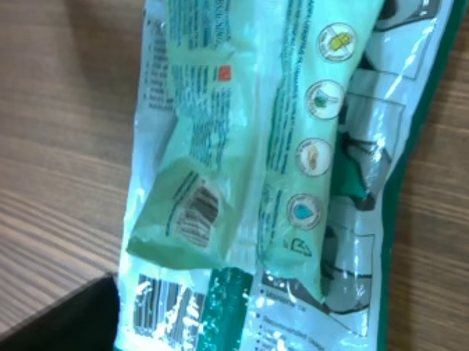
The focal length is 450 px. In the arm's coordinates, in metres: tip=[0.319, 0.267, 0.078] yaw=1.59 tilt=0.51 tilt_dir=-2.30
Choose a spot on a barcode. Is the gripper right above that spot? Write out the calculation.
Barcode: pixel (169, 308)
Spot straight below the gripper: (376, 219)
Error right in the image ~ -0.097 m
Error up in the image ~ -0.055 m
Image right, in the arm's axes = (cos(yaw), sin(yaw)) = (cos(1.59), sin(1.59)) = (-0.019, 1.000)
Image up, in the arm's axes = (-sin(yaw), cos(yaw)) = (-1.000, -0.019)
Move = error right * image right + error up * image up = -0.097 * (-0.019, 1.000) + (-0.055) * (-1.000, -0.019) = (0.057, -0.096) m
New position = tip + move = (0.319, 0.267) + (0.057, -0.096) = (0.376, 0.171) m
Distance to move = sqrt(0.057**2 + (-0.096)**2) = 0.112 m
Lined up (within 0.02 m)? 0.112 >= 0.02, so no
